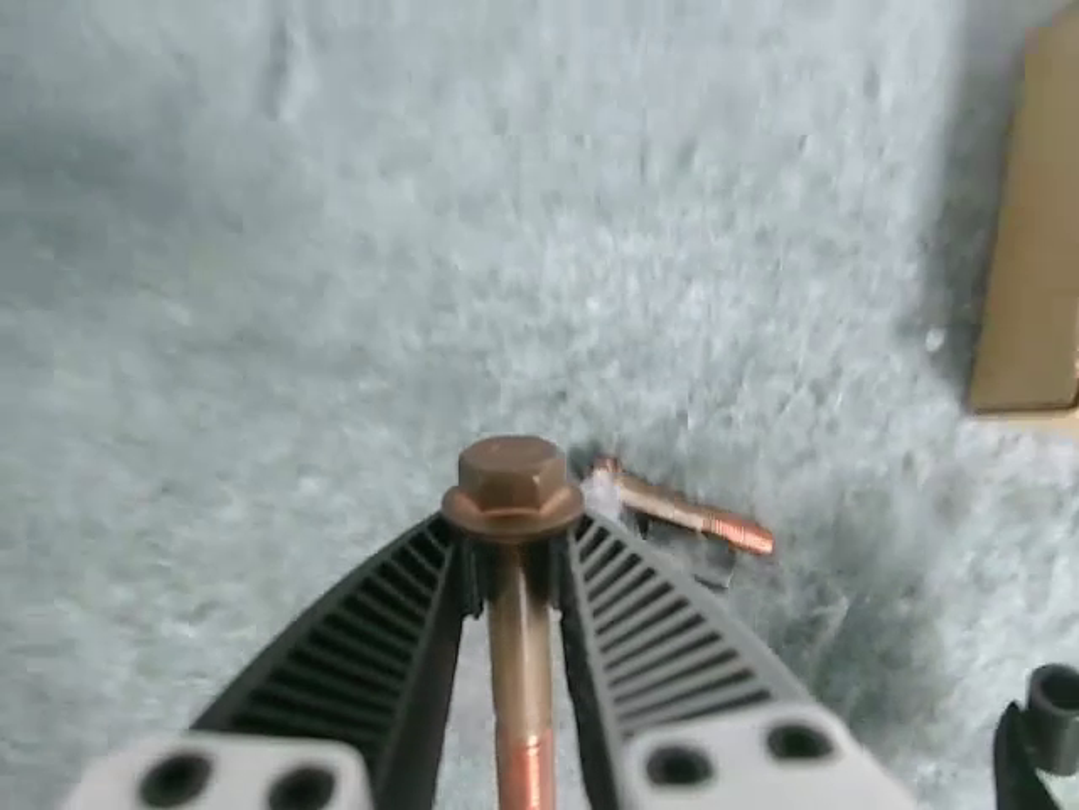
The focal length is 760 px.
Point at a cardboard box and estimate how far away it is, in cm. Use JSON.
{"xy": [1024, 383], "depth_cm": 26.8}
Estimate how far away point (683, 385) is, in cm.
27.0
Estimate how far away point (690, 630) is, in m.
0.095
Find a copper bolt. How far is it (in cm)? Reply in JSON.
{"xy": [643, 496], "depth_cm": 25.7}
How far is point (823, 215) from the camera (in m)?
0.274
